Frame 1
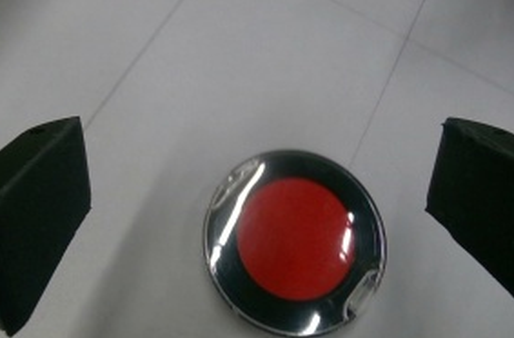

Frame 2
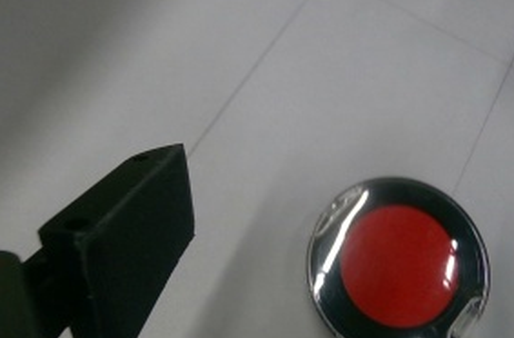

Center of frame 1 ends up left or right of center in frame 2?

Right.

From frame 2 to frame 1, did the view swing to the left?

No.

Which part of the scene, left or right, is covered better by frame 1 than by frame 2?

Right.

